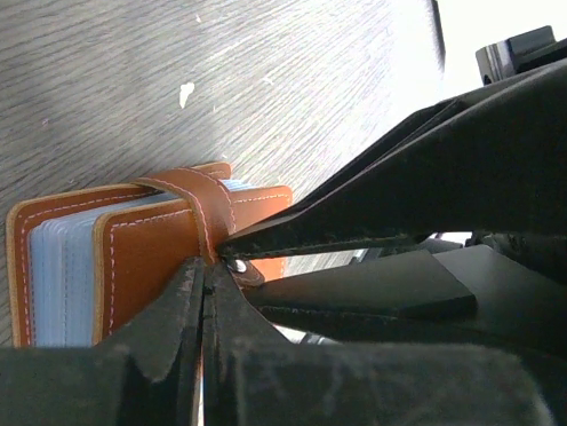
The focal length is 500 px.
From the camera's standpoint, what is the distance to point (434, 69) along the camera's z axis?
0.577 metres

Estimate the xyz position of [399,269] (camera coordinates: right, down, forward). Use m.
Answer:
(0.031, 0.015, 0.141)

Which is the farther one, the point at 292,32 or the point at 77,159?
the point at 292,32

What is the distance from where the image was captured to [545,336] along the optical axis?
88 millimetres

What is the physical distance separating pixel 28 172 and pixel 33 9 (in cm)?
4.1

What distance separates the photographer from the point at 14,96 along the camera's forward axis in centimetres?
11.3

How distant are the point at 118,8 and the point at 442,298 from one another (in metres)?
0.117

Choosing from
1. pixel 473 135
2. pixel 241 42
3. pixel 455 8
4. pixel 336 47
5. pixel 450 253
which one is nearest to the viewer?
pixel 473 135

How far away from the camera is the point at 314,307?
5.15 inches

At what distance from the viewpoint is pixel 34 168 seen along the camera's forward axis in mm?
122

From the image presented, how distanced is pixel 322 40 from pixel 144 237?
0.197 meters

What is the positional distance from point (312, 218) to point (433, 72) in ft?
1.643

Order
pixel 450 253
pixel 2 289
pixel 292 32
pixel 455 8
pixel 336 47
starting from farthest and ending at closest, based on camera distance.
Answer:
pixel 455 8, pixel 336 47, pixel 292 32, pixel 450 253, pixel 2 289

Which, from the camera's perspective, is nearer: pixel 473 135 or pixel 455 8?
pixel 473 135

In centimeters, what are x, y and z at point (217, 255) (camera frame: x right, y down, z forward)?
(-2.1, 1.3, 15.2)

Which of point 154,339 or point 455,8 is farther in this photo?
point 455,8

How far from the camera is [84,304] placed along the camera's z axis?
4.44 inches

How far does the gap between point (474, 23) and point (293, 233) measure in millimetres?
512

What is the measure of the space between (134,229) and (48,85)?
4.5cm

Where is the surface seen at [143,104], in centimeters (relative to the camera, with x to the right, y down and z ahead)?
(-4.6, -3.5, 15.6)

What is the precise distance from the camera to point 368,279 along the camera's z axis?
0.139m

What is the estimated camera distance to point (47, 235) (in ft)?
0.377

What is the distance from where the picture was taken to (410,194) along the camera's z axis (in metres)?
0.098
